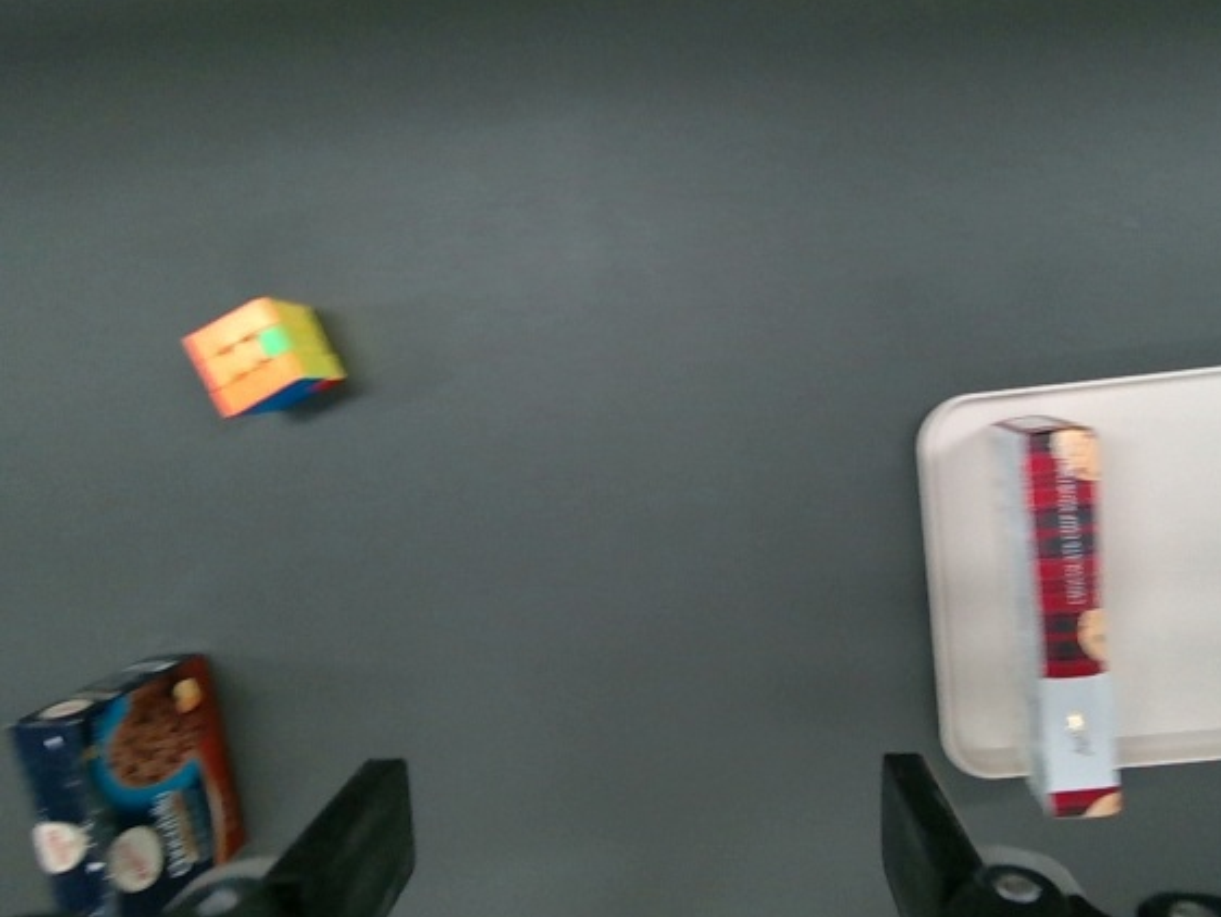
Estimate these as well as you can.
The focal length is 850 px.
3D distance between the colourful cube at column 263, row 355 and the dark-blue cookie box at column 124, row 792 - 293 mm
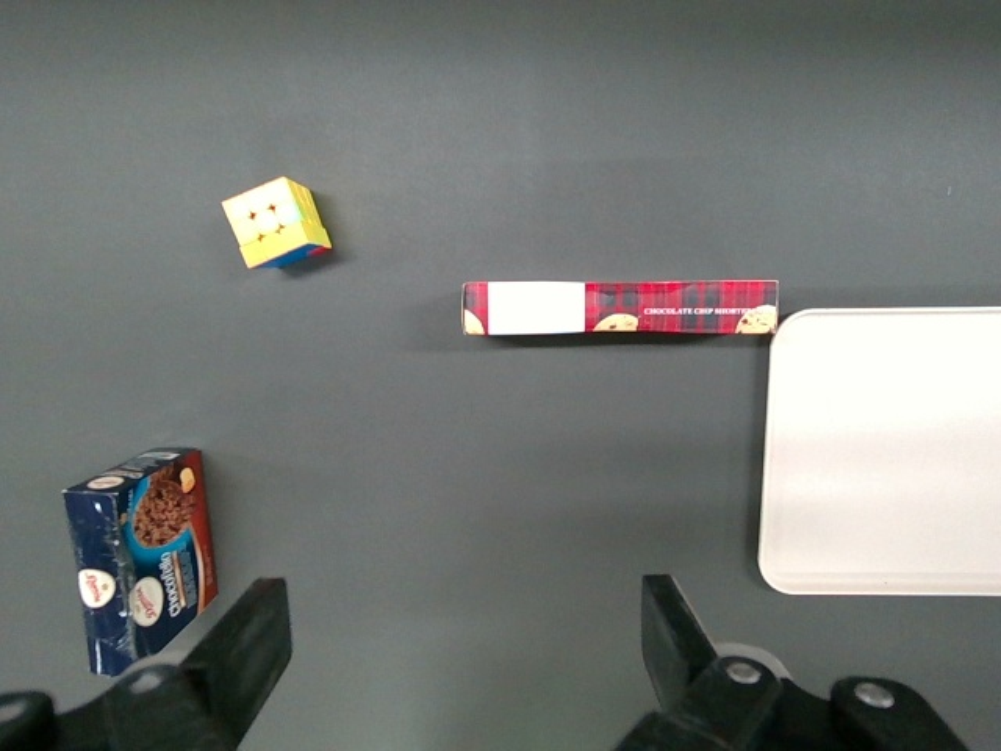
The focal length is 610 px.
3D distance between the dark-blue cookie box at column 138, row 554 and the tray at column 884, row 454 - 643 mm
